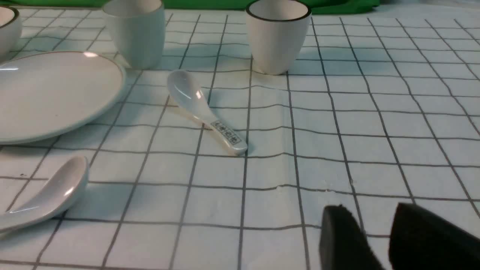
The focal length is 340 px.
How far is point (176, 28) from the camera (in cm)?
55.8
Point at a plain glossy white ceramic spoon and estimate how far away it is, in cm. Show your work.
Location: (53, 195)
Opposite edges: (7, 233), (88, 167)
Apparent size = √((88 - 7)² + (233 - 167)²) = 104 px
Real size ≈ 8.0 cm
Depth = focal length · real size / apparent size = 340 · 8.0 / 104 = 26.2 cm
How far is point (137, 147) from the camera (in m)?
0.34
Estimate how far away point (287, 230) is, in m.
0.27
